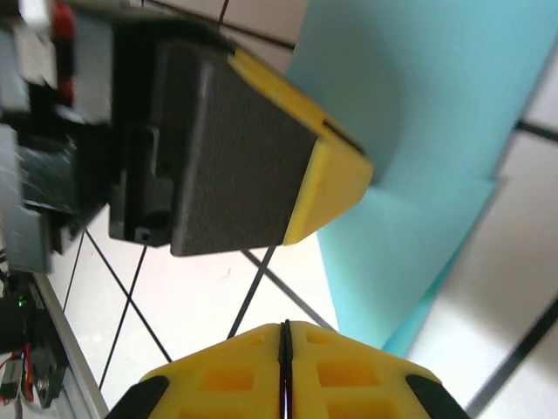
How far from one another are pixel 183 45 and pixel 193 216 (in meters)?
0.04

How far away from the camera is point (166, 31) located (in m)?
0.10

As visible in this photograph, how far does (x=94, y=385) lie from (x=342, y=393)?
12.56 inches

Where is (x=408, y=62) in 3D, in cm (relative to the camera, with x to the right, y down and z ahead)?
(4.8, -5.6, 12.7)

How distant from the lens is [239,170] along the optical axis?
9.3 centimetres

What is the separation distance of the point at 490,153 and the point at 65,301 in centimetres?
38.3

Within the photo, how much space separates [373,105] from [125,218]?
10.0cm

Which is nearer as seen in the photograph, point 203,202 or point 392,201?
point 203,202

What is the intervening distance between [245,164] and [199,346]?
0.15 m

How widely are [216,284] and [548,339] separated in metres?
0.15

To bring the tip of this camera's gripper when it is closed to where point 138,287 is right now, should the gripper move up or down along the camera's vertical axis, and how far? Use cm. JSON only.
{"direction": "down", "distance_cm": 2.0}

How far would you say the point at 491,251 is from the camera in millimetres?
109

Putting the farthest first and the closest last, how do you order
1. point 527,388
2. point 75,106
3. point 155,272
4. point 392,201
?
point 155,272 → point 392,201 → point 527,388 → point 75,106

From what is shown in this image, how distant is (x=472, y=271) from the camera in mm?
113

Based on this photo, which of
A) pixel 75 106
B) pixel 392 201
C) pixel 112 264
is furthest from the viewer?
pixel 112 264

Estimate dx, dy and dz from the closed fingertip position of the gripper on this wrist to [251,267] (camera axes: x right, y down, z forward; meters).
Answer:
(-0.016, -0.007, 0.084)

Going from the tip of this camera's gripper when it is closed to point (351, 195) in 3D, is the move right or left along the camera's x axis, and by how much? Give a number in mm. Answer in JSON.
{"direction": "right", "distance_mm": 23}

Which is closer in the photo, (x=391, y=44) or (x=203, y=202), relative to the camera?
(x=203, y=202)

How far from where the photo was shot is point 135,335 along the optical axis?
253mm

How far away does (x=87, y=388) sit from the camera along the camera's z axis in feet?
1.00

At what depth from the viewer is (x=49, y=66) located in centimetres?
7.0

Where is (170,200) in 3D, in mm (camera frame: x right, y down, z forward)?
(-35, -4, 110)

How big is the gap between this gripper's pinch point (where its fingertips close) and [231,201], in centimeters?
4.1

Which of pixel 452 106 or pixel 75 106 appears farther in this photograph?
pixel 452 106

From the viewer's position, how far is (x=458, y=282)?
0.378 feet

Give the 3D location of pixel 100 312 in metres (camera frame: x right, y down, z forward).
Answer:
(-0.152, 0.085, 0.292)

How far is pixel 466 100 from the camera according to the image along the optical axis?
0.376 ft
